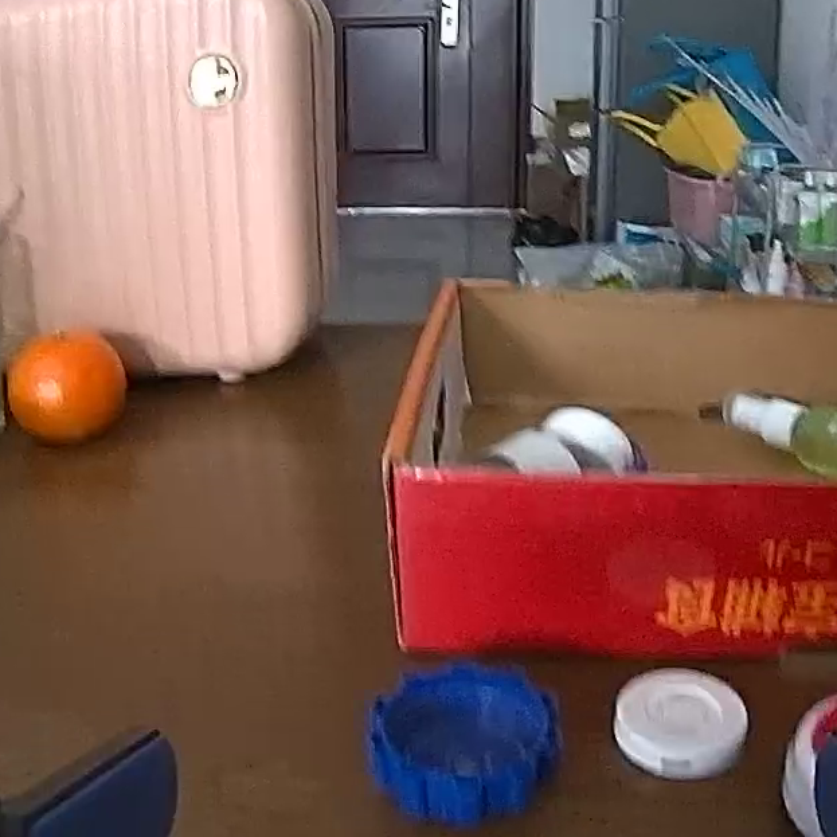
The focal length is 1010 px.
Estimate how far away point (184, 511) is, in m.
0.436
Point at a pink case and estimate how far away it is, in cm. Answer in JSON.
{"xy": [100, 169], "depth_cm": 50.4}
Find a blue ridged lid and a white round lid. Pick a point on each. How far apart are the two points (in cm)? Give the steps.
Blue ridged lid: at (460, 740), depth: about 29.1 cm
White round lid: at (677, 726), depth: about 29.6 cm
Difference in the image plane: about 6.6 cm
Depth difference = 29.6 - 29.1 = 0.5 cm
Straight-line distance = sqrt(difference in the image plane^2 + depth difference^2) = sqrt(6.6^2 + 0.5^2) = 6.6 cm
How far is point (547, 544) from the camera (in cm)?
31.8
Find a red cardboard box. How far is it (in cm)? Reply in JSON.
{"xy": [813, 555], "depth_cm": 31.7}
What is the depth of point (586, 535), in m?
0.315
